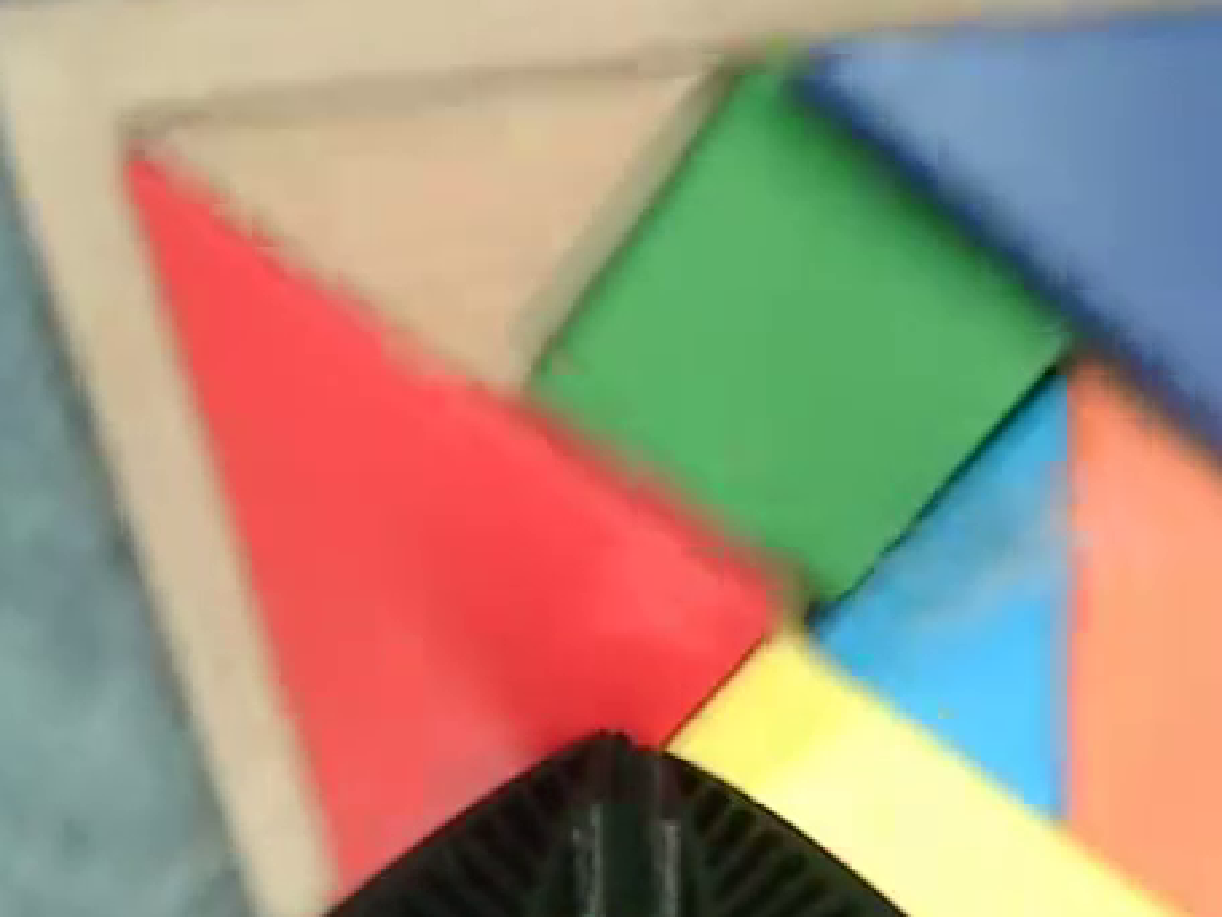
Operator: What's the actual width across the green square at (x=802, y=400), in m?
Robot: It's about 0.036 meters across.
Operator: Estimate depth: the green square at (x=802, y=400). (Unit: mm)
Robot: Its depth is about 108 millimeters.
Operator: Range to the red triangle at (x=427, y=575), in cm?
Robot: Estimated at 11.3 centimeters.
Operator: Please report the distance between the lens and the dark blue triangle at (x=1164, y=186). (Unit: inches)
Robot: Depth: 3.9 inches.
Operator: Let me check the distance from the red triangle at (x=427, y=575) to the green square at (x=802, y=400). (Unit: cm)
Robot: Close to 3.9 centimeters.
